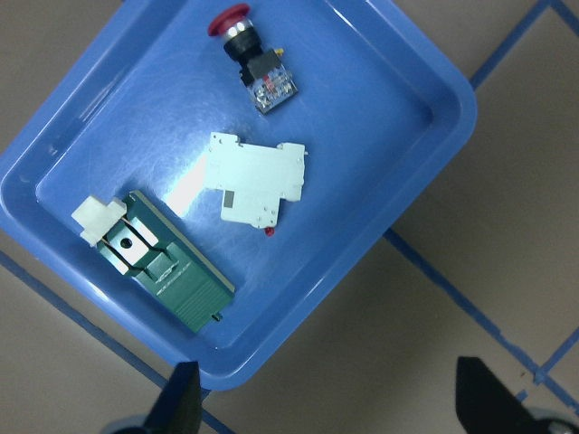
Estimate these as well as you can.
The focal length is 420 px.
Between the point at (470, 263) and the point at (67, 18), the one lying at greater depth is the point at (470, 263).
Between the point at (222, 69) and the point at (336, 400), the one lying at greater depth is the point at (336, 400).
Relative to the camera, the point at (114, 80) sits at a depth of 0.324 metres.
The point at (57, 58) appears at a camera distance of 0.324 metres.
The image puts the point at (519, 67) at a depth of 0.358 metres.
